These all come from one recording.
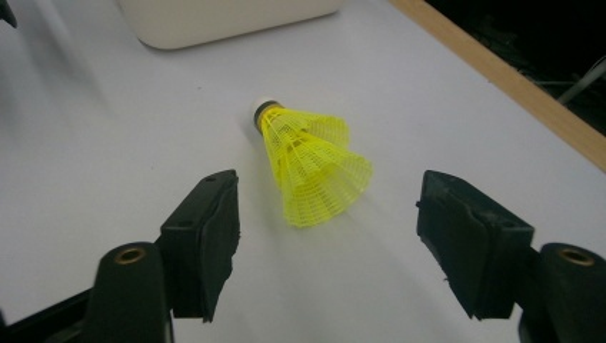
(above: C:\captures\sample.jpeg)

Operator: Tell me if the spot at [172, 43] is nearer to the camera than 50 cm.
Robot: Yes.
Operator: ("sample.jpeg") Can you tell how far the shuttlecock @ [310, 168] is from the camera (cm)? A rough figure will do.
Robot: 19 cm.
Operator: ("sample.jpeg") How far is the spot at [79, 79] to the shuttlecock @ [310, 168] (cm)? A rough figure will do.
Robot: 21 cm.
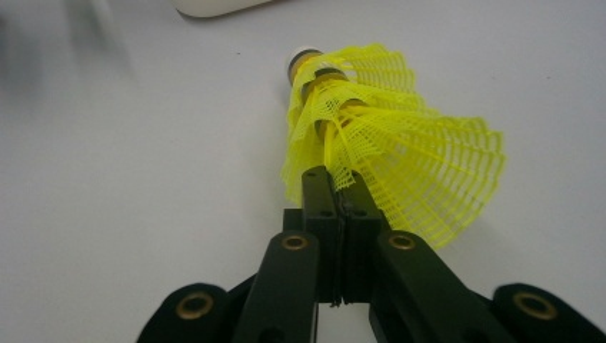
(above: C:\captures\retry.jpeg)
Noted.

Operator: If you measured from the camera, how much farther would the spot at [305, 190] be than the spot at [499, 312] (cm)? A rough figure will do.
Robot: 4 cm.
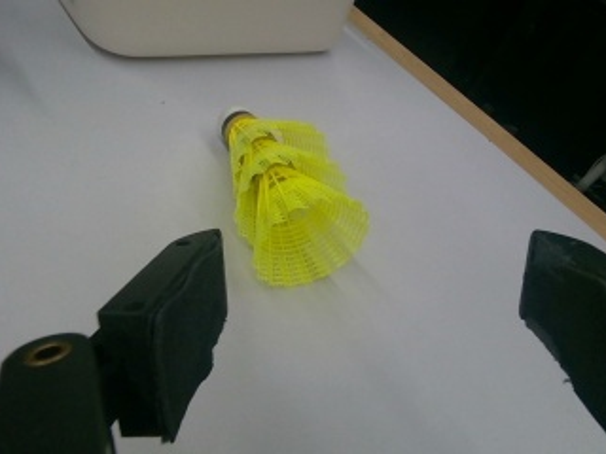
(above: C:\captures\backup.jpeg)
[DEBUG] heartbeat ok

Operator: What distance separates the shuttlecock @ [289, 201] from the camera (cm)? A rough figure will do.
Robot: 20 cm.
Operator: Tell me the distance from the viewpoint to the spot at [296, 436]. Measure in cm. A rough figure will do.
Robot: 18 cm.
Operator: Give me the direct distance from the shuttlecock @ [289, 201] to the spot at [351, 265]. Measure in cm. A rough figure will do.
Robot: 7 cm.
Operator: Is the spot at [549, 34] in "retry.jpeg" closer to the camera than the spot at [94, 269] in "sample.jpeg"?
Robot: No.
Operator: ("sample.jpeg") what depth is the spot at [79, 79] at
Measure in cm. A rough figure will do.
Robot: 25 cm.
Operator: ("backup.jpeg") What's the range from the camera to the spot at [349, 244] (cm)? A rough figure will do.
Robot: 23 cm.
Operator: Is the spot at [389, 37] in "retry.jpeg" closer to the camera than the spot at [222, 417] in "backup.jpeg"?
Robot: No.
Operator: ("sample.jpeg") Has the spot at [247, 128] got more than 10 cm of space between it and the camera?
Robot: Yes.
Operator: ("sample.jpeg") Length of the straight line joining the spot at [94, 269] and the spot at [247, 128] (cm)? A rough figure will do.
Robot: 14 cm.
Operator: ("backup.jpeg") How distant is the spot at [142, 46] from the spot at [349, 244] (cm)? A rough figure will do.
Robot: 22 cm.
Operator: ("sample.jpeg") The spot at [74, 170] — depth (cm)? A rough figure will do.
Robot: 21 cm.
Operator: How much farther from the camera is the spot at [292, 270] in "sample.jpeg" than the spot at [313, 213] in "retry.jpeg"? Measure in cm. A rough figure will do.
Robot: 12 cm.
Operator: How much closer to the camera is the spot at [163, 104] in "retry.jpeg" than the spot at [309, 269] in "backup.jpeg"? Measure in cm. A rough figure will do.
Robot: 4 cm.
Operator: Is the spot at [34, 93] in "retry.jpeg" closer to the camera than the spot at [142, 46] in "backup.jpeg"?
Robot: Yes.
